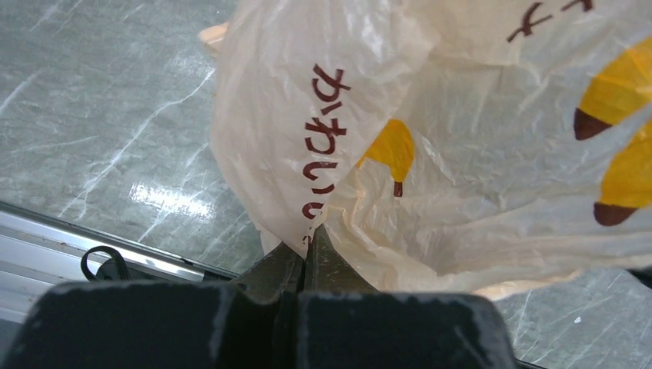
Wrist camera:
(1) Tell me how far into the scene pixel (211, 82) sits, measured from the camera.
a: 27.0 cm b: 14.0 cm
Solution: a
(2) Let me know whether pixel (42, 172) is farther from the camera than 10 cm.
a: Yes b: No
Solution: a
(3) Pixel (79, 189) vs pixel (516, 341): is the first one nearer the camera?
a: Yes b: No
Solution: a
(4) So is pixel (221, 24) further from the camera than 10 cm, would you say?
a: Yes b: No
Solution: a
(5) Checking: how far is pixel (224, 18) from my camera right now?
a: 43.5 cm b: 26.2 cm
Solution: b
